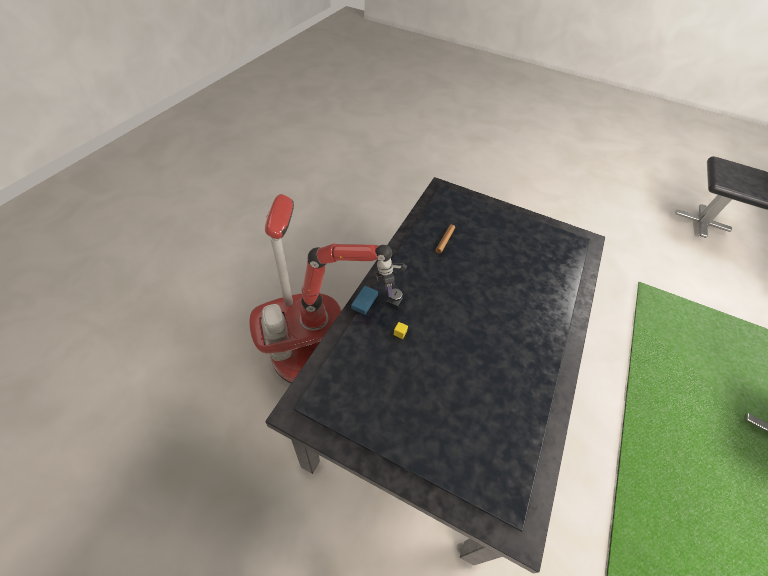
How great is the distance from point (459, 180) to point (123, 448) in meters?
3.392

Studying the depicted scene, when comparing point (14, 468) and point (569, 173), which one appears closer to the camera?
point (14, 468)

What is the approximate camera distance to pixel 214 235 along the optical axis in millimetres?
3274

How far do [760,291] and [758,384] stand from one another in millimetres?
1004

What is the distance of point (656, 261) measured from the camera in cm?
344.4

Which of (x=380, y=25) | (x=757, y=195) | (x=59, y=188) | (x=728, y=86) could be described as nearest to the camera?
(x=757, y=195)

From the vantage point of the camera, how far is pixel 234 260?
10.257ft

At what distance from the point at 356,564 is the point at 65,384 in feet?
6.570

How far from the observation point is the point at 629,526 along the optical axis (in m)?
2.155

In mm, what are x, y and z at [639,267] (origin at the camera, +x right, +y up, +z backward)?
(2147, 172, -3386)

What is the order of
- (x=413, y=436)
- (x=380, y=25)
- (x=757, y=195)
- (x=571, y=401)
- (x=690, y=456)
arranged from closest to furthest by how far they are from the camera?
(x=413, y=436) → (x=571, y=401) → (x=690, y=456) → (x=757, y=195) → (x=380, y=25)

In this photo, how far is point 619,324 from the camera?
3003mm

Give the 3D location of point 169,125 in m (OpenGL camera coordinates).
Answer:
(-2.229, 1.688, -4.187)

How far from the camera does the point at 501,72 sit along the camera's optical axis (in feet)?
18.080

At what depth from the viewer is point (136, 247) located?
3.139 m

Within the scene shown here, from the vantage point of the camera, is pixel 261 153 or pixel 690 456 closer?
pixel 690 456

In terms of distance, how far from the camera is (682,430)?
8.225 ft

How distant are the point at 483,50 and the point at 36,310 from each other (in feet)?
20.209

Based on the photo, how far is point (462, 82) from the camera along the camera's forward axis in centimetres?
524.7

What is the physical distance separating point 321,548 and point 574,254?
206.4 cm

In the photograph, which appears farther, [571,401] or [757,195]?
[757,195]

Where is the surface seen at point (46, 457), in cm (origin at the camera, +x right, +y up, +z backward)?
(-182.7, -91.8, -218.2)

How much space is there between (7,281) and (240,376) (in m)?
1.895
